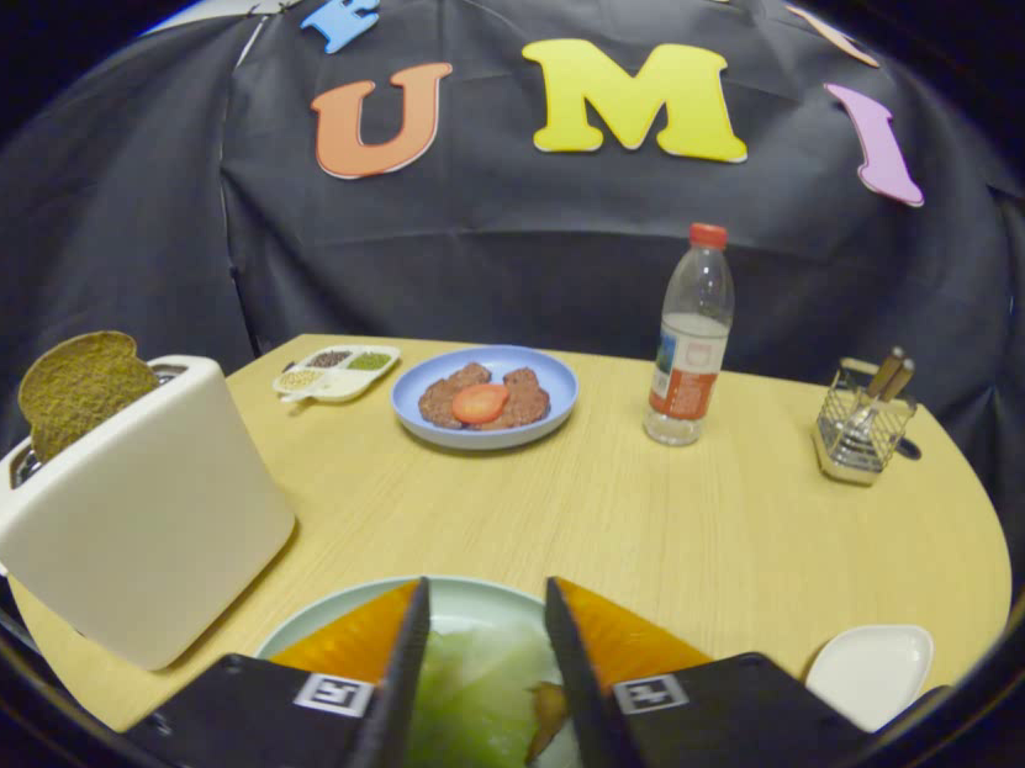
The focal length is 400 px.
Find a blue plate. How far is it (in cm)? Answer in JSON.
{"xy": [501, 359], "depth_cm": 52.3}
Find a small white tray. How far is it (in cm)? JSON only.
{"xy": [342, 384], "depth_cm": 50.3}
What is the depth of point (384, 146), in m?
0.570
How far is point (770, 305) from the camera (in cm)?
53.0
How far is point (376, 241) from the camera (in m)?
0.679
